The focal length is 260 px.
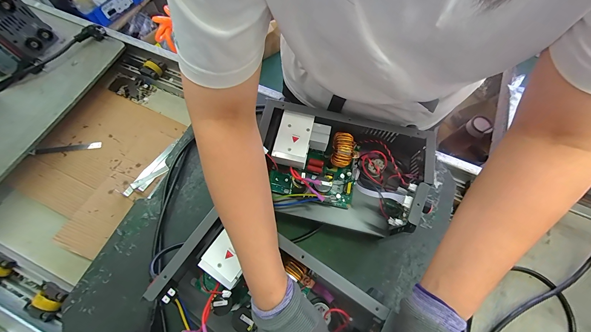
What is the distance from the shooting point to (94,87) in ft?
2.262

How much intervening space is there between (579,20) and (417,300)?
0.296 meters

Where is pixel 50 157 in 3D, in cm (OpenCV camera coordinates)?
(-60.3, -2.0, 64.5)

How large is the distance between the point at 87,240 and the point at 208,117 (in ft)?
1.573

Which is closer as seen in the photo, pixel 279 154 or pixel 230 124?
pixel 230 124

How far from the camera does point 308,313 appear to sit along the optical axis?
0.941ft

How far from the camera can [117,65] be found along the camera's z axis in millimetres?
732

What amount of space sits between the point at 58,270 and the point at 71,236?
0.231 ft

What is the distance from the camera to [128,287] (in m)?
0.475

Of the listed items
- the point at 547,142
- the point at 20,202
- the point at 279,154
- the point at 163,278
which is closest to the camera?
the point at 547,142

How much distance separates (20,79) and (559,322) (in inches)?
50.05

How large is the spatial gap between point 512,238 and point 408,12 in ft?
0.790

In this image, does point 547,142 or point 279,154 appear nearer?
point 547,142

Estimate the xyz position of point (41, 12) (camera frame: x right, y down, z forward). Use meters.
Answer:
(-0.716, -0.432, 0.742)

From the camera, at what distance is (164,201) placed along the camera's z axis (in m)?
0.524

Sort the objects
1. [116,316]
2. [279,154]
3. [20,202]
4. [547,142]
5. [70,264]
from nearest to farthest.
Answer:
[547,142] < [279,154] < [116,316] < [70,264] < [20,202]

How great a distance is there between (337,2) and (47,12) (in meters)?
0.953

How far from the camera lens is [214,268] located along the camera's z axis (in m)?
0.345

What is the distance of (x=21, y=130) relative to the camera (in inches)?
23.74

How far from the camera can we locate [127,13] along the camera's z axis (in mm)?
1263

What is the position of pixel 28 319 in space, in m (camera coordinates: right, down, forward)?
(-0.481, 0.276, 0.472)

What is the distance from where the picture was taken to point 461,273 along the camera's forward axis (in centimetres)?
27.7

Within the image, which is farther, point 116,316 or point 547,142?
point 116,316
